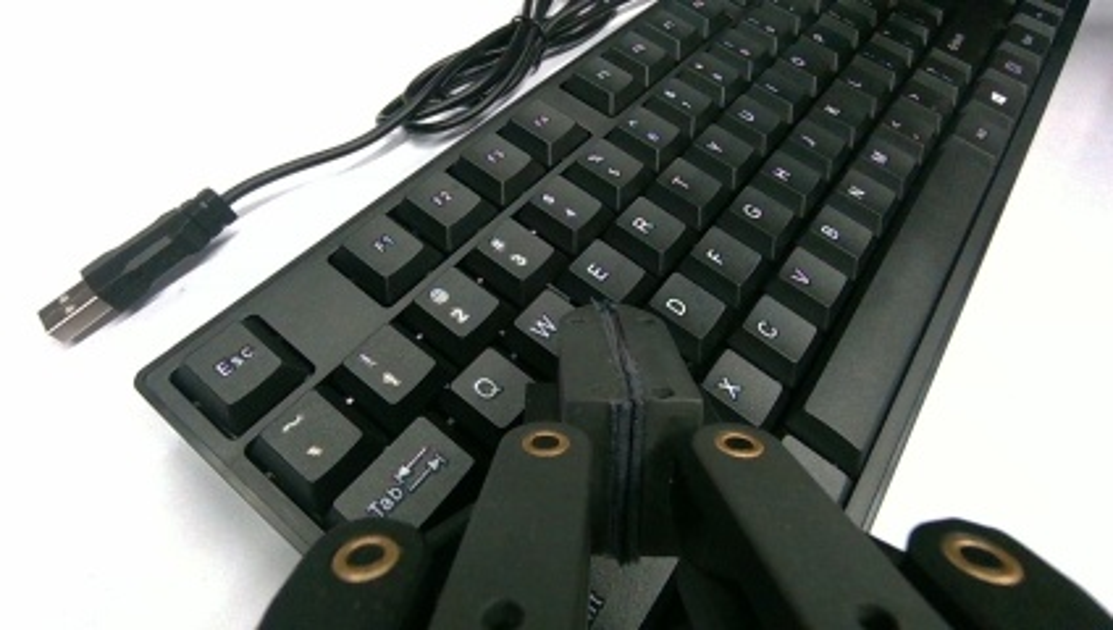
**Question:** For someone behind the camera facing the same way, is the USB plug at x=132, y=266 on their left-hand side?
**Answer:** yes

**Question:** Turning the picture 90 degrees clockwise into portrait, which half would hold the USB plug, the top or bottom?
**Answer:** top

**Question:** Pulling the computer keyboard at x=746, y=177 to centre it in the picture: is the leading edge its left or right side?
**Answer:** left

